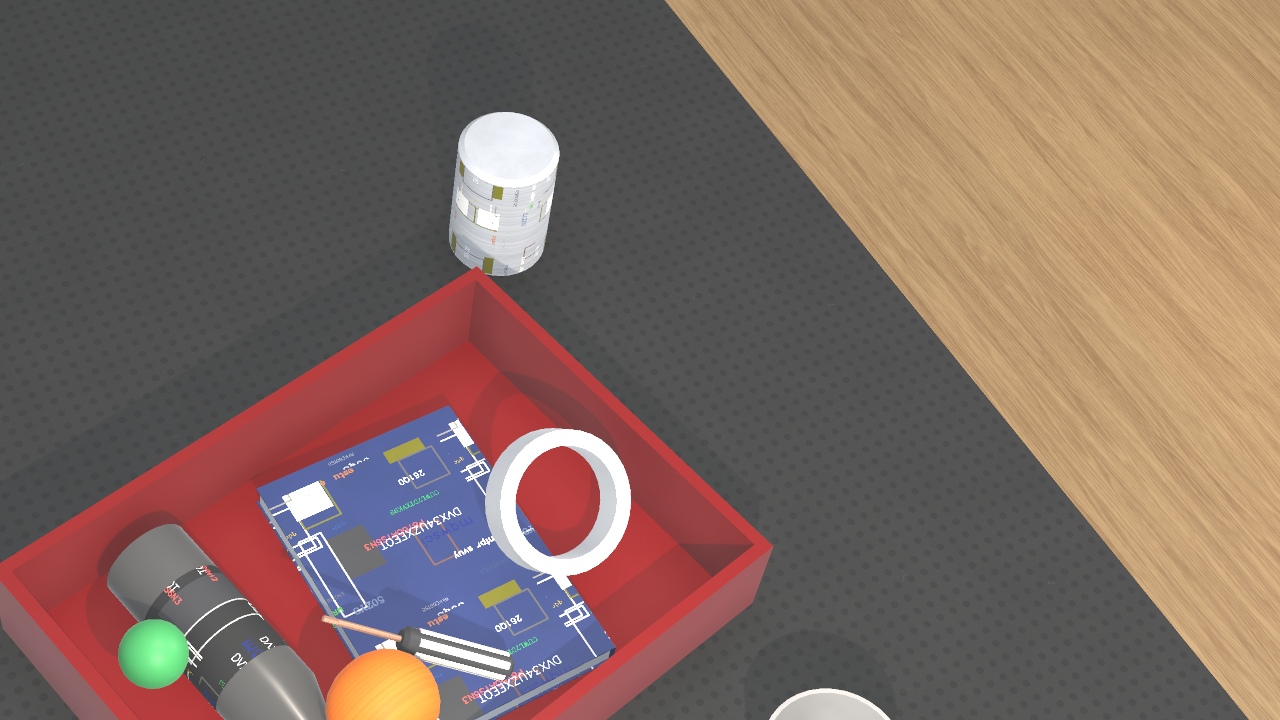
**How far is the screwdriver at pixel 443,650 from me, looking through this camera?**
130cm

**Estimate how far from the lens the ball at pixel 153,653 is.**
126cm

**In this photo, does the point at 658,546 lie less than 300cm from the point the shot was taken from?**
Yes

**Let me know the depth of the book at pixel 431,563.**
139cm

**What's the straight distance from the point at 744,549 over to the ball at pixel 153,653?**
39cm

**Depth estimate for the point at 744,549, please.**
139cm

**depth check: the point at 270,199 beyond the point at 107,618?**
Yes

